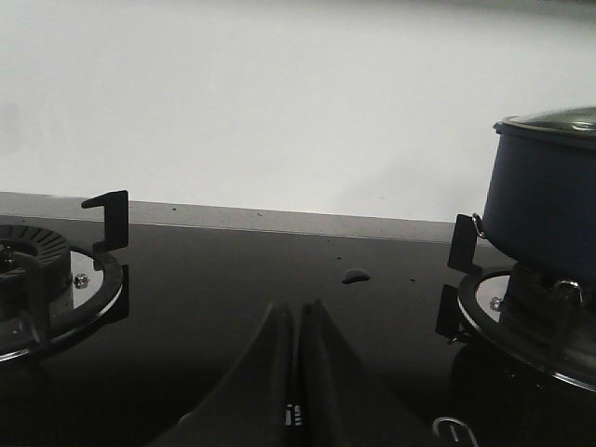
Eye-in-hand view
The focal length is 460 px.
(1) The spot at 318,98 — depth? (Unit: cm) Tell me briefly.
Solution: The estimated depth of the spot at 318,98 from the camera is 54.3 centimeters.
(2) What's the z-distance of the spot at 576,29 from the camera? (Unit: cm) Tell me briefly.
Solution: Looking through the camera, the spot at 576,29 is about 54.2 centimeters away.
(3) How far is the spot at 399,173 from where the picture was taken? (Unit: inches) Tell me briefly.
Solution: The z-distance from the camera to the spot at 399,173 is 22.8 inches.
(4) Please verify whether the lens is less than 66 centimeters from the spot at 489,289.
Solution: Yes.
